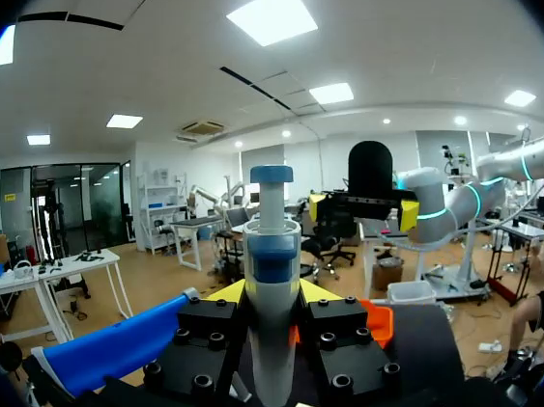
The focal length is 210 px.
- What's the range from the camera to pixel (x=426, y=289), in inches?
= 51
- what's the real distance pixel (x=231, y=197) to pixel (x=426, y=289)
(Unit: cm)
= 297
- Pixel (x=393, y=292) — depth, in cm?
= 143
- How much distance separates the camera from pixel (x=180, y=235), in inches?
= 151
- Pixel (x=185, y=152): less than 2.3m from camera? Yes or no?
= No.
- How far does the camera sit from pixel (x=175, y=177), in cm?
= 467
